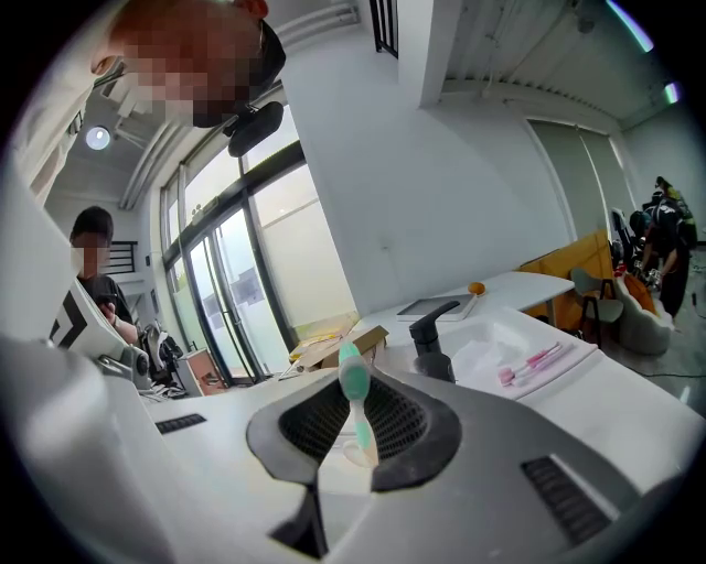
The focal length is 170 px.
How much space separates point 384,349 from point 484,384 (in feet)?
1.170

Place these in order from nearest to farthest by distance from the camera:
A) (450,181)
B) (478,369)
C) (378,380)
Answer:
1. (378,380)
2. (478,369)
3. (450,181)

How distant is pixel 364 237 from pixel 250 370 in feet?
7.843

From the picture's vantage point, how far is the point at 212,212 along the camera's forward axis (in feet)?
5.963

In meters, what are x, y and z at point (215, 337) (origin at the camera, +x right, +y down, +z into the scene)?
(-2.225, 0.872, 2.135)

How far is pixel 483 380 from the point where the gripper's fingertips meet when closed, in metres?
0.355

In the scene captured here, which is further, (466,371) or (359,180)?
(359,180)

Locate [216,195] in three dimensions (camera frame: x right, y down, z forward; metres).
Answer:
(-1.972, -1.254, 1.808)

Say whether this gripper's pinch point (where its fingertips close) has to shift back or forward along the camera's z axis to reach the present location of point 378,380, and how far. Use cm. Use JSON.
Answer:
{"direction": "back", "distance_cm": 2.0}

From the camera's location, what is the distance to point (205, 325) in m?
2.108

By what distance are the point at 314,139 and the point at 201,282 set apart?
258.4 cm

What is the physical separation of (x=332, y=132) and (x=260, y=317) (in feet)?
7.223

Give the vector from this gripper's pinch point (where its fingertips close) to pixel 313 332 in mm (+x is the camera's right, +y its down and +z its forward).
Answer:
(-454, 496, 1688)

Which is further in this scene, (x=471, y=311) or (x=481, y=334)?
(x=471, y=311)

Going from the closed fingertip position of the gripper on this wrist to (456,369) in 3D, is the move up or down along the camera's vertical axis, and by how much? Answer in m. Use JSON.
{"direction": "down", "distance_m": 0.163}

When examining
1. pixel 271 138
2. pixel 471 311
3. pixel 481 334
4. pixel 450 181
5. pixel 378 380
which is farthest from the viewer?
pixel 271 138

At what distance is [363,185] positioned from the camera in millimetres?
1252

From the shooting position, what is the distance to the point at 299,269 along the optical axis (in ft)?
5.687

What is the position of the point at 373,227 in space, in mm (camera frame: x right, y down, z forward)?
(145, -442, 1275)

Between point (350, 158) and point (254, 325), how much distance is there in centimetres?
220.2

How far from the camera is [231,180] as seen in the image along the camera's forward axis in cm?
180.1

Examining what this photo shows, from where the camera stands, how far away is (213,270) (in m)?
1.988

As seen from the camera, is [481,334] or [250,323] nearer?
[481,334]

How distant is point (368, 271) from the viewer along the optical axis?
4.329ft

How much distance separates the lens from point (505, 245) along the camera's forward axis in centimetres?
104.5

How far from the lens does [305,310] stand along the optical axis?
1780 mm

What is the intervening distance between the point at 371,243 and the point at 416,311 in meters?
0.657
